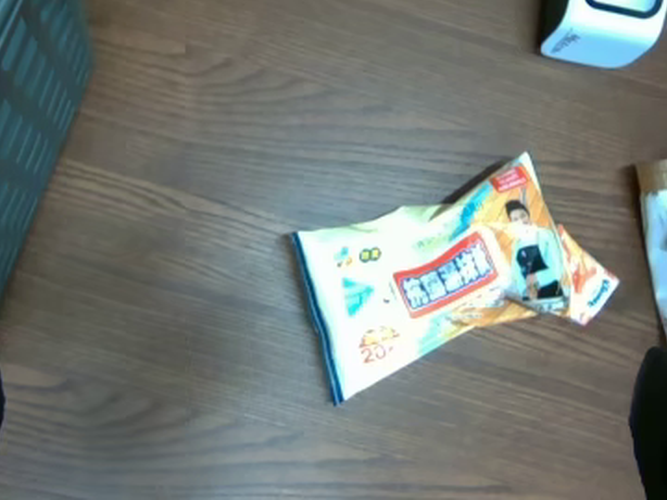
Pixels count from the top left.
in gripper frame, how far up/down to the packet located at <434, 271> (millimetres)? 207 millimetres down
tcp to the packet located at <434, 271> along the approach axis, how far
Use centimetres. 31.7 centimetres
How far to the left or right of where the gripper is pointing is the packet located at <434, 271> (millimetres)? 100 millimetres right
